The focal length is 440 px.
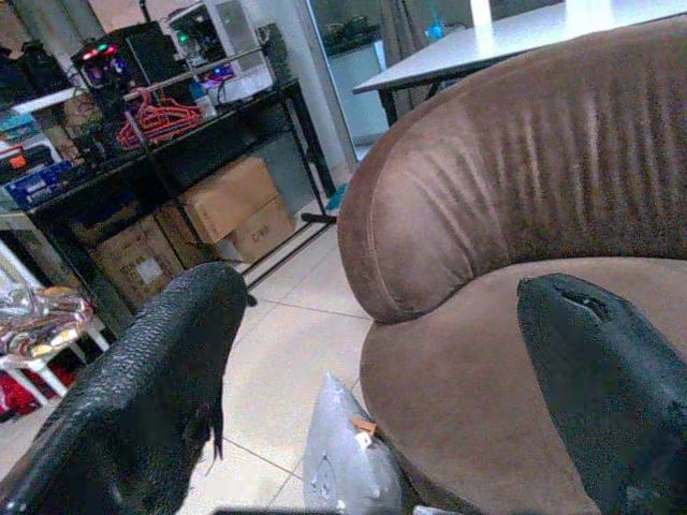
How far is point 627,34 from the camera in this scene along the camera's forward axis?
750 mm

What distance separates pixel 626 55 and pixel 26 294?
5.818 ft

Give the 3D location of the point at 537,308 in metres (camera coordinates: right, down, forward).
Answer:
(0.041, 0.011, 0.096)

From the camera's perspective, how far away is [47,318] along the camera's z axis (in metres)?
1.49

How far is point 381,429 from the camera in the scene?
68.4 centimetres

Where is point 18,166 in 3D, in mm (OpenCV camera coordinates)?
(-1297, -358, 1717)

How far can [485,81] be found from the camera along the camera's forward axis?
848 mm

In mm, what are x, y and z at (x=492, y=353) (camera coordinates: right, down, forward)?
(218, 145, 658)

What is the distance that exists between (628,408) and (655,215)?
824 mm

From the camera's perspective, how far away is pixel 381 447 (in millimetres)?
661

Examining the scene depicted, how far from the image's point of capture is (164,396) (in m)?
0.07

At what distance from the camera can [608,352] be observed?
2.79 inches

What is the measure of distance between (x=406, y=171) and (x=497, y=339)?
33.8 centimetres

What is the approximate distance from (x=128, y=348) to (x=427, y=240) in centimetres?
76.7

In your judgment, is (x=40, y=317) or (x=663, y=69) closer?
(x=663, y=69)

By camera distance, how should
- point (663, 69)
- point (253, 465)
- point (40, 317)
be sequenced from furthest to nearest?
point (40, 317)
point (253, 465)
point (663, 69)

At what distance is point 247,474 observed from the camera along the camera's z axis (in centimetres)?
111.2

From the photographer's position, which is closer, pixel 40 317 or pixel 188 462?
pixel 188 462

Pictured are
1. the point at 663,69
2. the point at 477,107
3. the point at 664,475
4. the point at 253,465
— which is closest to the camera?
the point at 664,475

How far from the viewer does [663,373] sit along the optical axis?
6.3 centimetres

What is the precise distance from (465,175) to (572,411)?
79.1 centimetres

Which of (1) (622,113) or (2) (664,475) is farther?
(1) (622,113)
